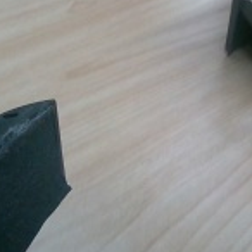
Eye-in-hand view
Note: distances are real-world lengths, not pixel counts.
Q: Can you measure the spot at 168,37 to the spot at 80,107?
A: 0.077m
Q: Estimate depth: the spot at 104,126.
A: 0.198m
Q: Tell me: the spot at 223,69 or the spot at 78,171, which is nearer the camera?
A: The spot at 78,171
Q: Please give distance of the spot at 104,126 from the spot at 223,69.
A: 0.080m
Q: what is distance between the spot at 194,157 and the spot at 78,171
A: 0.054m
